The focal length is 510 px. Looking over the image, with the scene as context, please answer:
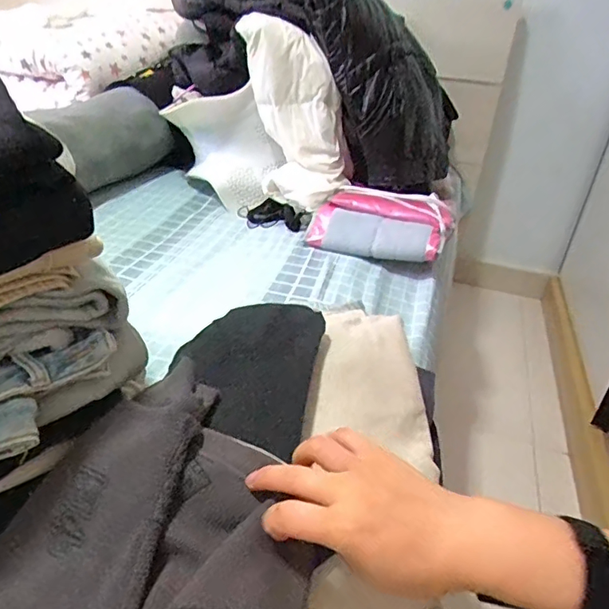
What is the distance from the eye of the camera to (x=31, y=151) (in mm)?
356

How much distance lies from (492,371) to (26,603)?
1.451 m

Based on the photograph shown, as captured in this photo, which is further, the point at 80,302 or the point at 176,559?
the point at 80,302

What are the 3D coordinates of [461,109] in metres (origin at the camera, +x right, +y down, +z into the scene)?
(0.556, -0.692, 1.824)

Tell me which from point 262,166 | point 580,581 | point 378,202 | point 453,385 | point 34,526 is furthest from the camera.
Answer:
point 453,385

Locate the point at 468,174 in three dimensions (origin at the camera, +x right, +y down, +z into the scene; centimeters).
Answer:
(53.9, -42.9, 168.9)

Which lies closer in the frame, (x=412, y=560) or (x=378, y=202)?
(x=412, y=560)

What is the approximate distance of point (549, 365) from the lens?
1.597 metres

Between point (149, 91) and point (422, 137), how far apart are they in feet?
2.340

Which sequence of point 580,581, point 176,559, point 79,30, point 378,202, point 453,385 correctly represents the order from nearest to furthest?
point 580,581, point 176,559, point 378,202, point 79,30, point 453,385

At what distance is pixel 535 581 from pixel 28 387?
1.238ft

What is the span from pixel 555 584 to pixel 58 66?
1.456 metres

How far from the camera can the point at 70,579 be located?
35.3 cm

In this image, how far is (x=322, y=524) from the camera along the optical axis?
1.065 ft

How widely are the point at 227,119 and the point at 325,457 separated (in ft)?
3.163

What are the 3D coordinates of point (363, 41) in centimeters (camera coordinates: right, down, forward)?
(11.7, -51.7, 101.1)

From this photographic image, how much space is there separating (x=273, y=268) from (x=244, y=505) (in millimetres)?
578

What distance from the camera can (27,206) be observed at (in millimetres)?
366

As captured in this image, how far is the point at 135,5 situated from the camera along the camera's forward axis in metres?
1.521

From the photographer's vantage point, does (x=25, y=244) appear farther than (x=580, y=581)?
Yes

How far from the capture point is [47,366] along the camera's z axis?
1.371 feet

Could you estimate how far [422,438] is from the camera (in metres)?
0.514

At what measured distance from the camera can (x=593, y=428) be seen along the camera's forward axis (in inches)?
45.65
